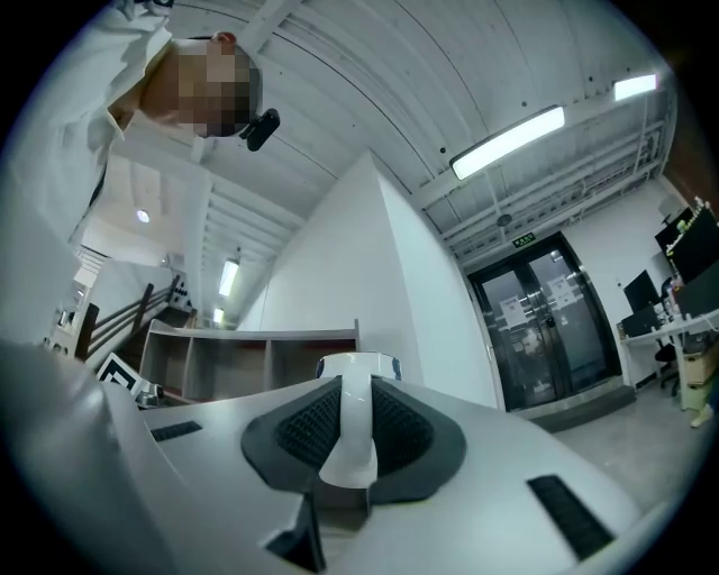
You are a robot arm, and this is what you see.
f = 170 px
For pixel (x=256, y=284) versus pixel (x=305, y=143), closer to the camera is pixel (x=305, y=143).
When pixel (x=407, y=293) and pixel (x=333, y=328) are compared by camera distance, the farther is pixel (x=333, y=328).
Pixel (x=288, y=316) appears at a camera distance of 1.25 metres.
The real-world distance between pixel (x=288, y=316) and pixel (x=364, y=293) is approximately 0.82 metres.
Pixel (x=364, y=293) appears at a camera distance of 0.70 metres.
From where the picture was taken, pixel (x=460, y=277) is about 1.71 metres away.
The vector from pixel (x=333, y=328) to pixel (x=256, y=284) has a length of 2.85 metres.
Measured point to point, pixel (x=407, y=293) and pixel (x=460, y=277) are 1.50 metres apart.
